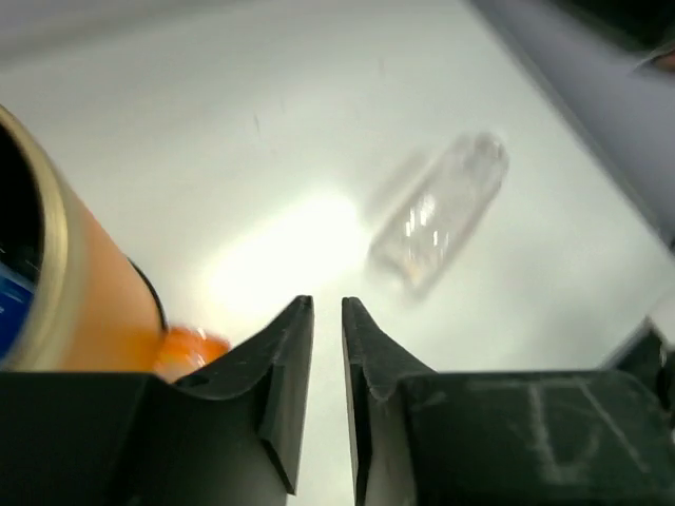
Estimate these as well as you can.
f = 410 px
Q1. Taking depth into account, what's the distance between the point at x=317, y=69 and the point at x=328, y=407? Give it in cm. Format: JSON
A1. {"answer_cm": 43.5}

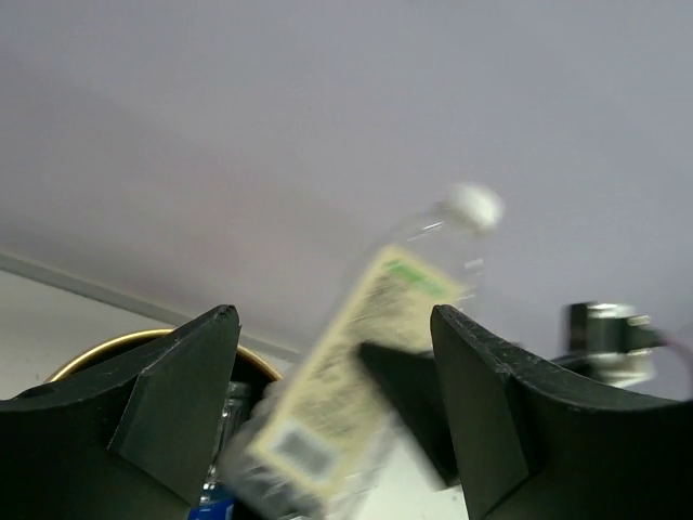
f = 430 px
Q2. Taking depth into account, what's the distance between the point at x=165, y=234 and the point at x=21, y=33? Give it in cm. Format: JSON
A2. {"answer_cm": 25.9}

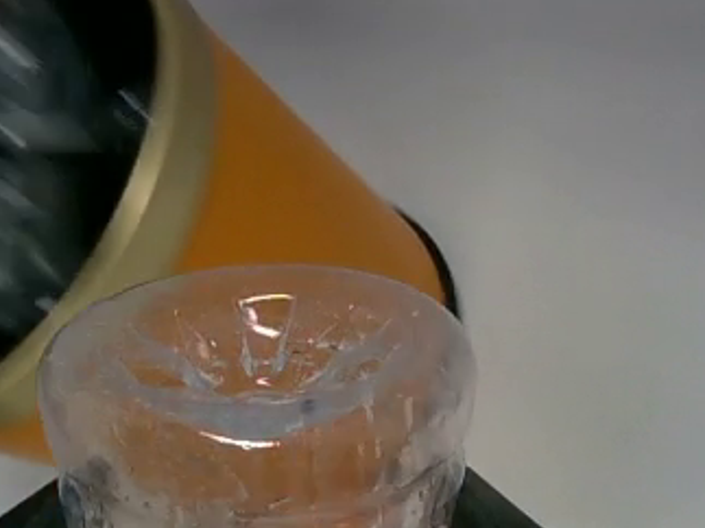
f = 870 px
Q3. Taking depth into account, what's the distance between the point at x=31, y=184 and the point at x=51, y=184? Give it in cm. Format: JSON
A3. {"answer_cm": 0.8}

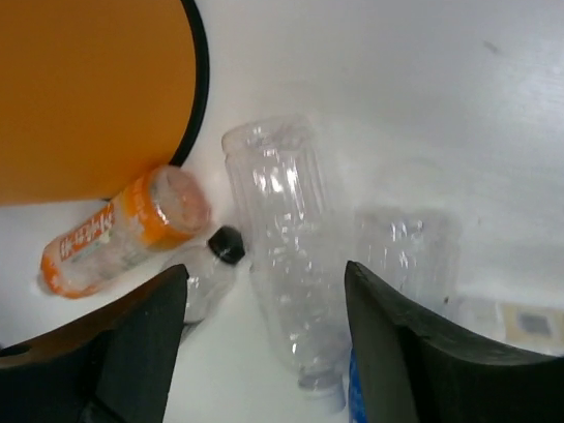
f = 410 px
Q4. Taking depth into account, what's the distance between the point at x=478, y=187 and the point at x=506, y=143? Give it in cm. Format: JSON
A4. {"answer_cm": 3.1}

